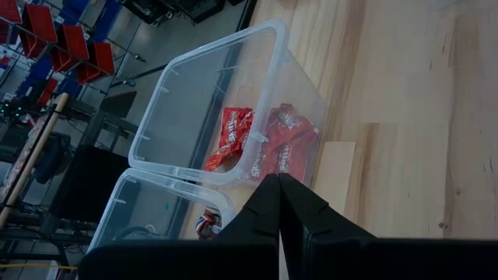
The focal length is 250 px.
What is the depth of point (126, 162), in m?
2.25
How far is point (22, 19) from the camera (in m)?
2.82
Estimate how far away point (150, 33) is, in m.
4.00
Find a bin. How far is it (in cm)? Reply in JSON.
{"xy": [268, 88], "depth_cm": 24.2}
